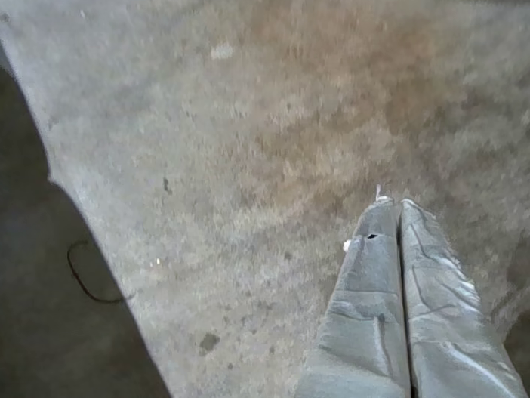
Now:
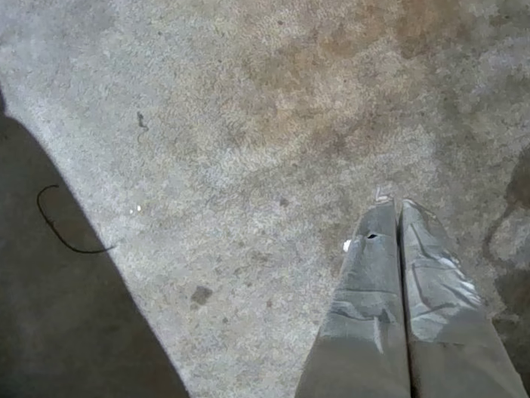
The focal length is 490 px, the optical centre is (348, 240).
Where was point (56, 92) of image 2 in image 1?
[95, 161]
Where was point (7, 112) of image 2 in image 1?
[51, 178]
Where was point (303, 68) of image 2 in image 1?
[307, 142]
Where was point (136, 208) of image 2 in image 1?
[155, 261]
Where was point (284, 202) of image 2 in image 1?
[288, 256]
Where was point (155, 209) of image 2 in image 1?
[173, 262]
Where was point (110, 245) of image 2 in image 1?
[129, 295]
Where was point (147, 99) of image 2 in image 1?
[173, 167]
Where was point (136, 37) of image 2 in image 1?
[167, 117]
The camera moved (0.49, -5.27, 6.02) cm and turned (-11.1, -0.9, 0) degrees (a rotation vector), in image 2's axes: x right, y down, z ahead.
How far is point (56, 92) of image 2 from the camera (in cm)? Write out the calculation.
In image 1: (95, 161)
Lens distortion: small
Without the rotation = (95, 161) rotated by (11.1, 0.9, 0) degrees = (92, 60)
Disparity in x = 92 - 56 = 36 px
Pixels from centre = 92 - 348 = -256 px
Depth = (focal length * move right - pixels from centre * move ahead) / disparity = (490 * 0.49 - (-256) * 6.02) / 36 = (240.1 - (-1541.12)) / 36 = 1781.22 / 36 = 49.5 cm
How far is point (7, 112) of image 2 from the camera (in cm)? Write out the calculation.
In image 1: (51, 178)
Lens distortion: small
Without the rotation = (51, 178) rotated by (11.1, 0.9, 0) degrees = (48, 79)
Disparity in x = 48 - 7 = 41 px
Pixels from centre = 48 - 348 = -300 px
Depth = (focal length * move right - pixels from centre * move ahead) / disparity = (490 * 0.49 - (-300) * 6.02) / 41 = (240.1 - (-1806)) / 41 = 2046.1 / 41 = 49.9 cm
